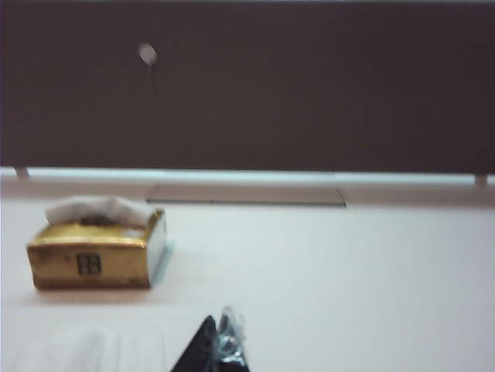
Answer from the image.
Q: What lateral offset separates the tissue box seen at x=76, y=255 from the gripper's fingertips? Tell me briefly.
A: Just about 0.198 m left.
Q: How much further along its pointing direction must the tool tip go to reach the level of the tissue box? Tell me briefly.
A: Approximately 0.237 m.
